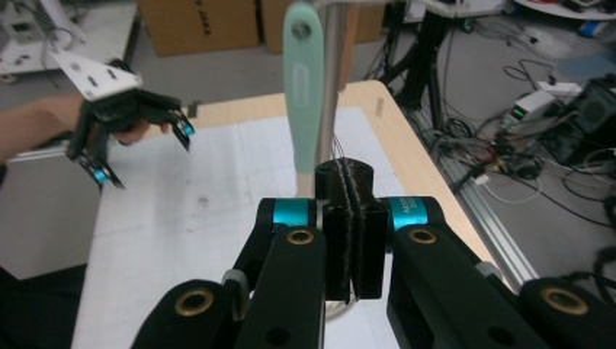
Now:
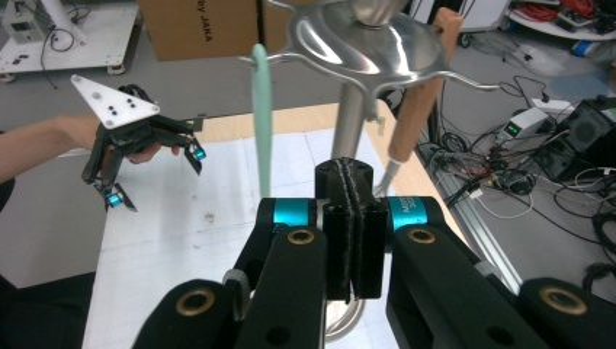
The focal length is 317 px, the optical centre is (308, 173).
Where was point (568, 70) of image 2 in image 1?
[576, 52]
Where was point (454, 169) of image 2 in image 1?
[458, 155]
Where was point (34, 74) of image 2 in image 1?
[36, 75]
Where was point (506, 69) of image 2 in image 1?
[511, 53]
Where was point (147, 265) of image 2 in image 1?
[140, 249]
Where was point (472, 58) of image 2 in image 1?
[476, 44]
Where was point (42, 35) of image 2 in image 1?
[43, 35]
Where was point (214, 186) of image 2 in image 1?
[208, 170]
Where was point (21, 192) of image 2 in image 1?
[25, 190]
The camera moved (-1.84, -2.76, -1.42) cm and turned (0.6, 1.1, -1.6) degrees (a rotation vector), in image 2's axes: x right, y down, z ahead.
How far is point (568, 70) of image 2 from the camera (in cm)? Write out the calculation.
Match in image 1: (576, 52)
Lens distortion: small
Without the rotation = (576, 52) rotated by (-0.6, -1.1, 1.6) degrees = (568, 65)
Parallax in y = 65 - 70 = -5 px, too small to triangulate
Depth ≈ 202.2 cm
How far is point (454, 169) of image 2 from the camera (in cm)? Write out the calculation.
Match in image 1: (458, 155)
Lens distortion: small
Without the rotation = (458, 155) rotated by (-0.6, -1.1, 1.6) degrees = (451, 163)
Parallax in y = 163 - 169 = -6 px, too small to triangulate
Depth ≈ 145.2 cm
